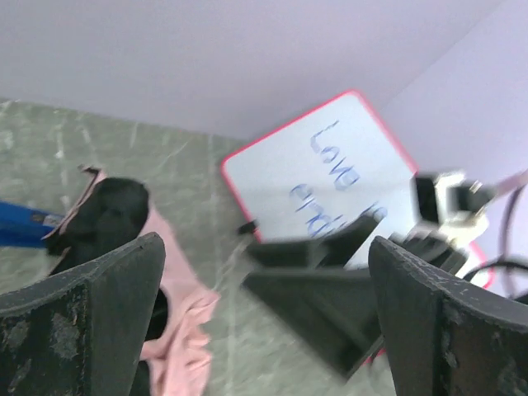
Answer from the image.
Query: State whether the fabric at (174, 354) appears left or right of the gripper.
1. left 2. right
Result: 1. left
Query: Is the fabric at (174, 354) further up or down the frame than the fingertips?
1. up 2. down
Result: 2. down
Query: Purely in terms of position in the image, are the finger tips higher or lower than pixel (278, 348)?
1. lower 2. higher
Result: 2. higher
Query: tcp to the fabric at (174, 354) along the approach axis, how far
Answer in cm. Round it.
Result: 2 cm
